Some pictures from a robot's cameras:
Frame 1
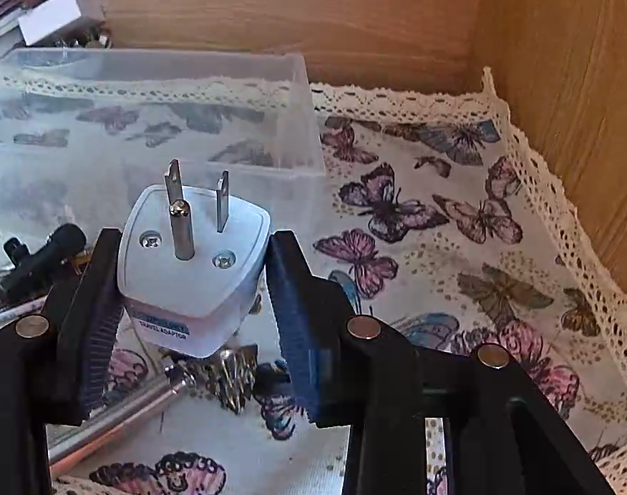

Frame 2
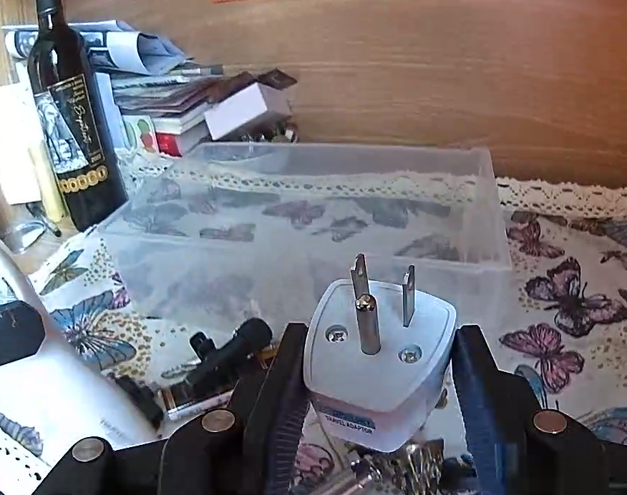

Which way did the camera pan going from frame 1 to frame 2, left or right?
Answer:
left
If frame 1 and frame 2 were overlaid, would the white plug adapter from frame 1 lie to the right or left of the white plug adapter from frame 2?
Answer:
left
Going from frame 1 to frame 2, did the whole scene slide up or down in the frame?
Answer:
down
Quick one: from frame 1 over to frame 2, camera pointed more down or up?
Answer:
up
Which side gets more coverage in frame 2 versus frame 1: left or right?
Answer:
left
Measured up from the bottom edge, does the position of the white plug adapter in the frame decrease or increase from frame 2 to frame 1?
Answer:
increase
